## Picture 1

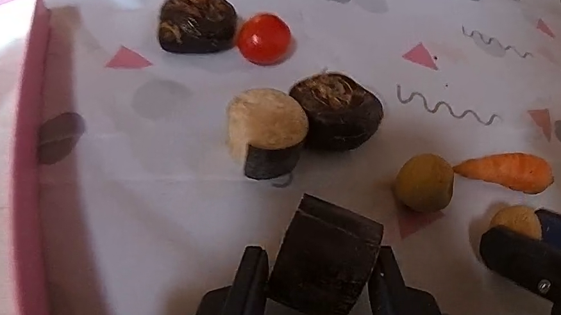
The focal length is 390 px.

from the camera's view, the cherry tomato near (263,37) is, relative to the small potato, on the left.
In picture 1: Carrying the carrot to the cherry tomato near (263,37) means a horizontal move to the left in the frame.
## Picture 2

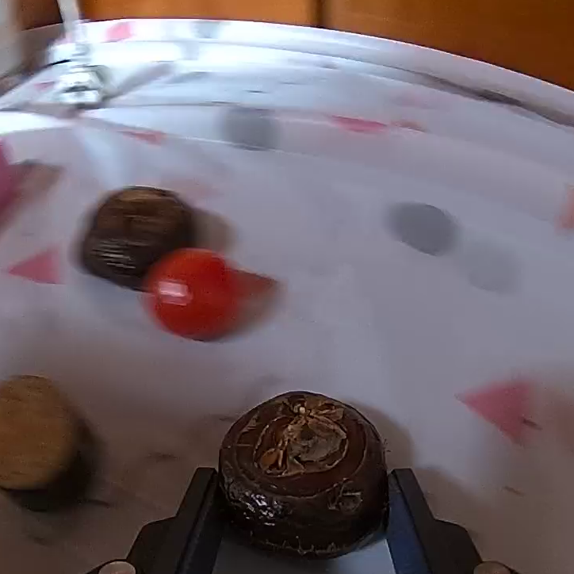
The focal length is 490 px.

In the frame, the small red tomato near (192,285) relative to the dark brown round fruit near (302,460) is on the left.
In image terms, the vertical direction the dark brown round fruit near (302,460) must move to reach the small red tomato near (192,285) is up.
